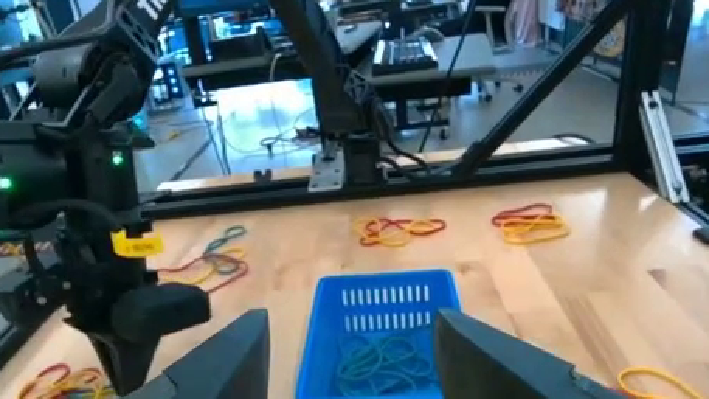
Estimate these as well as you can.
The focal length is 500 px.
Prompt: distance left right from fingers to the blue basket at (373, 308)?
a) left: 4.4 cm b) right: 4.4 cm
Response: b

Prompt: How far ahead of your fingertips is the blue basket, counting only the way the gripper faces?
a) 19.6 cm b) 12.7 cm c) 46.5 cm d) 30.2 cm
Response: d

